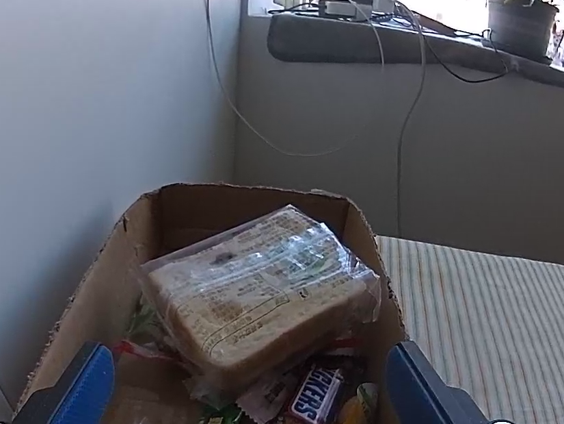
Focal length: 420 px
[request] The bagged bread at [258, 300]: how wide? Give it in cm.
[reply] 11.3 cm
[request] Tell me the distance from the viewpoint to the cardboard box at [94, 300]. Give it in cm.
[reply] 22.9 cm
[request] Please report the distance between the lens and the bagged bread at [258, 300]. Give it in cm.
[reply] 21.9 cm
